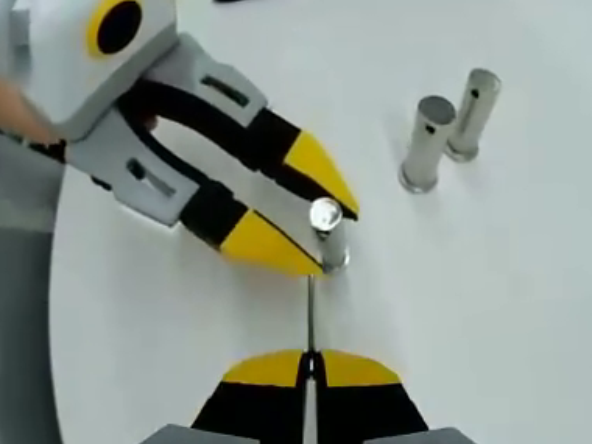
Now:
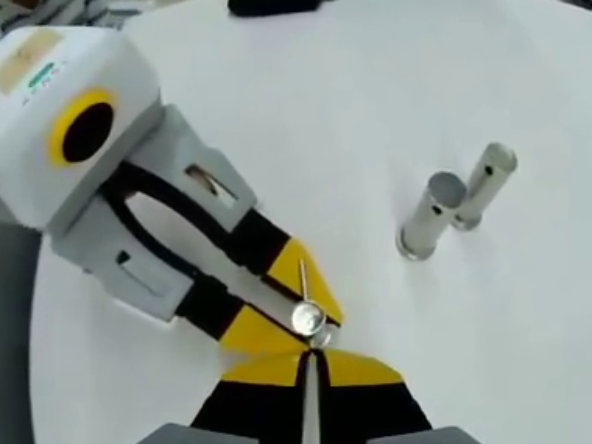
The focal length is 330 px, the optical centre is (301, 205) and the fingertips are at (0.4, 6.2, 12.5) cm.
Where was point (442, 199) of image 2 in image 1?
[433, 118]
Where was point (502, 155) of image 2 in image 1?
[486, 78]
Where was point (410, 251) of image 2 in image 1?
[412, 185]
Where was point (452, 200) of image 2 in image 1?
[444, 119]
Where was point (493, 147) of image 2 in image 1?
[476, 72]
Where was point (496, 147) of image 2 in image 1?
[479, 72]
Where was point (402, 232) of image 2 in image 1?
[403, 169]
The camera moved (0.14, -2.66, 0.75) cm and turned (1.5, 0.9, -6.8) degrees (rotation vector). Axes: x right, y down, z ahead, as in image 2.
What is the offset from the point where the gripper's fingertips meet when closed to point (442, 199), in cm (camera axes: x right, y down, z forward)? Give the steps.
Match in image 1: (433, 118)
Lens distortion: too large to triangulate
Depth by eye ≈ 13.7 cm
Right of the camera ≈ 6.2 cm
Down from the camera ≈ -0.3 cm
Offset = (right, down, depth) − fingertips = (6.2, -0.3, 13.7) − (0.4, 6.2, 12.5) = (5.8, -6.5, 1.2) cm
Would the fingertips close on that exact spot? no
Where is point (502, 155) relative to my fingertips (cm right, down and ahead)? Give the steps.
Match in image 1: (486, 78)
Lens distortion: too large to triangulate
Depth by eye ≈ 14.6 cm
Right of the camera ≈ 10.3 cm
Down from the camera ≈ -2.6 cm
Offset = (right, down, depth) − fingertips = (10.3, -2.6, 14.6) − (0.4, 6.2, 12.5) = (9.9, -8.8, 2.1) cm
Would the fingertips close on that exact spot? no
